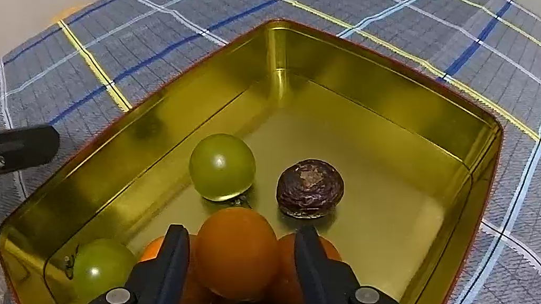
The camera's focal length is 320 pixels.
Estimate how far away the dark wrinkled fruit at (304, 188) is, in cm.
17.0
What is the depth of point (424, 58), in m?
0.25
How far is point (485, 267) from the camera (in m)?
0.14
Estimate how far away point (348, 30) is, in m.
0.29
